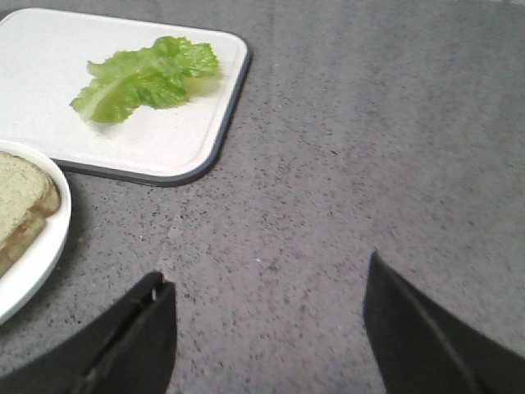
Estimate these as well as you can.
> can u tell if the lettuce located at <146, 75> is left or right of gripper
Left, that's it.
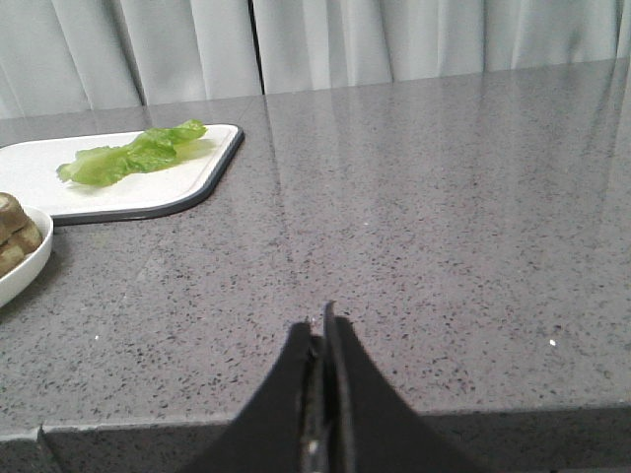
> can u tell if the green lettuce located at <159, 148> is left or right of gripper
Left, that's it.
